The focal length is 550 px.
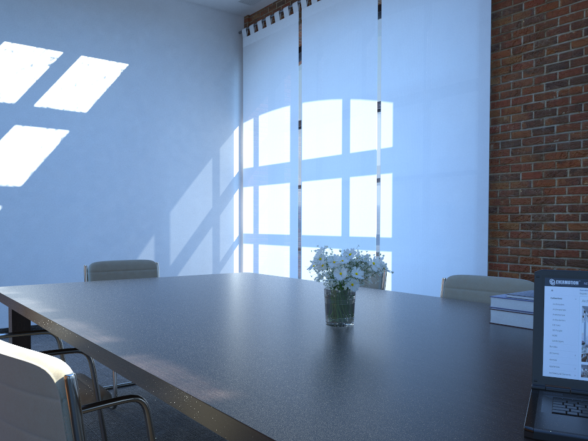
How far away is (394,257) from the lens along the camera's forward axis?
17.3ft

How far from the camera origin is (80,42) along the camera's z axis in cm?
632

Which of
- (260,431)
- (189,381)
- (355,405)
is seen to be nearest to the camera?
(260,431)

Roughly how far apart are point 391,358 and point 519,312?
732mm

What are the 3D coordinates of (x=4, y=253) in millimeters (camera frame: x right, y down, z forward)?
(-3026, 345, 5831)

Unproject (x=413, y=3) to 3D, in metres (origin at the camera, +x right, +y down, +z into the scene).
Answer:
(1.10, -1.99, 5.14)

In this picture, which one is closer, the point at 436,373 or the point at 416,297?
the point at 436,373

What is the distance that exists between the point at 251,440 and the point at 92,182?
5.86 m

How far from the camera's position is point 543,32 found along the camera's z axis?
4213 millimetres

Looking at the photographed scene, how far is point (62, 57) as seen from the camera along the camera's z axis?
6.20 metres

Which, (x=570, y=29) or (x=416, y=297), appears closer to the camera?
(x=416, y=297)

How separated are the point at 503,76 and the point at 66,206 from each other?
15.3 ft

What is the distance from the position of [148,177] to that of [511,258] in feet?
14.2

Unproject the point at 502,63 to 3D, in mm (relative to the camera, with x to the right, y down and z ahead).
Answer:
(1682, -1265, 4484)

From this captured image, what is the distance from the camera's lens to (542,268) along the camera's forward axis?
4181 mm

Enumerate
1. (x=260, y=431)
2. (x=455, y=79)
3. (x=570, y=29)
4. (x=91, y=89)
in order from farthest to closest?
(x=91, y=89)
(x=455, y=79)
(x=570, y=29)
(x=260, y=431)

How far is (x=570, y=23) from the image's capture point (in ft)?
13.3

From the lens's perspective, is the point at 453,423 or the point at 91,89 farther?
the point at 91,89

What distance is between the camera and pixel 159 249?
6.86 metres

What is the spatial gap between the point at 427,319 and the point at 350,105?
3932mm

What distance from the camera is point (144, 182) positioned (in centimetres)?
676

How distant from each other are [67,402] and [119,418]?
2.53m

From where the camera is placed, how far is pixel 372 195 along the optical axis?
5537mm
